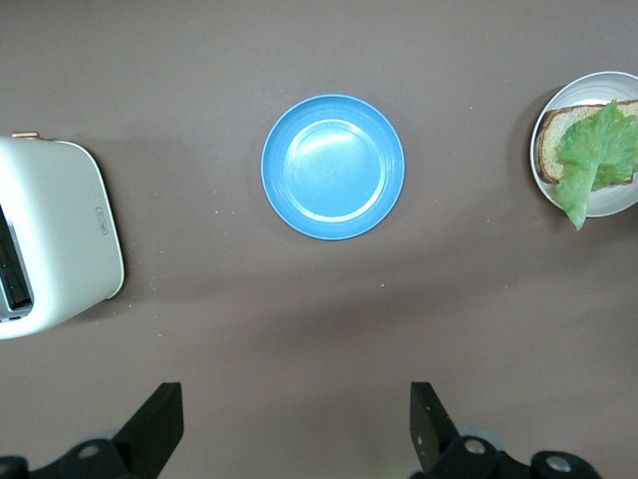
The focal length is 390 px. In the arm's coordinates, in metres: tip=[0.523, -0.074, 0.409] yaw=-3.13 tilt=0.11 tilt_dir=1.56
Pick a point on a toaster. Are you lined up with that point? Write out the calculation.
Toaster: at (61, 253)
Spot straight below the gripper: (315, 231)
Error right in the picture ≈ -0.288 m
Error up in the picture ≈ 0.001 m
Picture right, in the arm's axes = (cos(yaw), sin(yaw)) = (cos(-3.13), sin(-3.13)) = (-1.000, -0.012)
Picture up, in the arm's axes = (-sin(yaw), cos(yaw)) = (0.012, -1.000)
Move = error right × picture right + error up × picture up = -0.288 × (-1.000, -0.012) + 0.001 × (0.012, -1.000) = (0.288, 0.002) m
New position = tip + move = (0.523, -0.074) + (0.288, 0.002) = (0.811, -0.072) m
Length of the move = √(0.288² + 0.002²) = 0.288 m
Lined up (within 0.02 m)? 0.288 ≥ 0.02, so no
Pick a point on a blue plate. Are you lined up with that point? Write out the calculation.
Blue plate: at (333, 167)
Spot straight below the gripper: (315, 231)
Error right in the picture ≈ 0.027 m
Error up in the picture ≈ 0.091 m
Picture right, in the arm's axes = (cos(yaw), sin(yaw)) = (cos(-3.13), sin(-3.13)) = (-1.000, -0.012)
Picture up, in the arm's axes = (-sin(yaw), cos(yaw)) = (0.012, -1.000)
Move = error right × picture right + error up × picture up = 0.027 × (-1.000, -0.012) + 0.091 × (0.012, -1.000) = (-0.026, -0.091) m
New position = tip + move = (0.523, -0.074) + (-0.026, -0.091) = (0.497, -0.165) m
Length of the move = √((-0.026)² + (-0.091)²) = 0.095 m
Lined up (within 0.02 m)? 0.095 ≥ 0.02, so no
